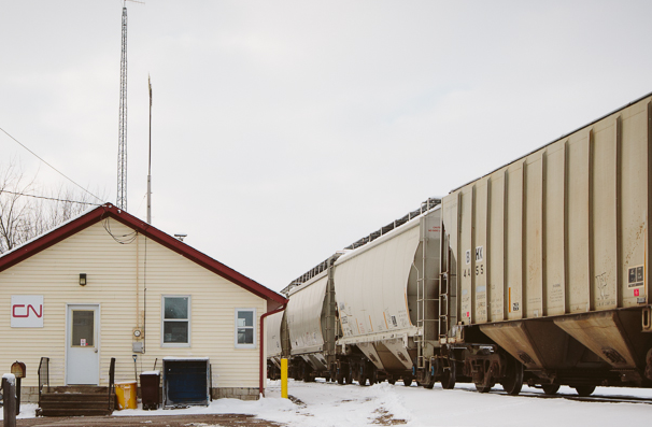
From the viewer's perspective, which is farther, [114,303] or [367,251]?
[367,251]

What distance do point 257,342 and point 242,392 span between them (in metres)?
1.35

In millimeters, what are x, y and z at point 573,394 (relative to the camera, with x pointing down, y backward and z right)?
(4435, -19022, 6049)

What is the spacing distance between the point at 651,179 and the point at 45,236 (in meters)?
14.2

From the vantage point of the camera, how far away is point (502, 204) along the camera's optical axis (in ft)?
53.0

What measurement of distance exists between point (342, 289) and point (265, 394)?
231 inches

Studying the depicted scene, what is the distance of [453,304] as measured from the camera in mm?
18681

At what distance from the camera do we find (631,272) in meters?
11.9

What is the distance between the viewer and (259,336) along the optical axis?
66.6 ft

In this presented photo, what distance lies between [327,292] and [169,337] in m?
9.60

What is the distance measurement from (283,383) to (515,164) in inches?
349

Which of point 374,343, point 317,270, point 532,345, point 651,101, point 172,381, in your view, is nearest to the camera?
point 651,101

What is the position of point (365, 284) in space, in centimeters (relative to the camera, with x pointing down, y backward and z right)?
(222, -2392, 120)

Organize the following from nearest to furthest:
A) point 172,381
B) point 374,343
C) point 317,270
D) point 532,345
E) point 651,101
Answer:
point 651,101, point 532,345, point 172,381, point 374,343, point 317,270

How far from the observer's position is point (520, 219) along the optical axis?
15.4 metres

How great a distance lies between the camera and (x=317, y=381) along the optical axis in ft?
126

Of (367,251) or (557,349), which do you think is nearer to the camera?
(557,349)

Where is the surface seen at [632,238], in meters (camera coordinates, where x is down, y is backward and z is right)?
(0.39, -11.96, 4.62)

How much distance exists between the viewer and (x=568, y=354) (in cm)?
1568

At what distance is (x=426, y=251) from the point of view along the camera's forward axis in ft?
64.8

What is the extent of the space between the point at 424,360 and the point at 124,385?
767cm

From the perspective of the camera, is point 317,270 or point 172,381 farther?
point 317,270

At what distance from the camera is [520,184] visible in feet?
50.9
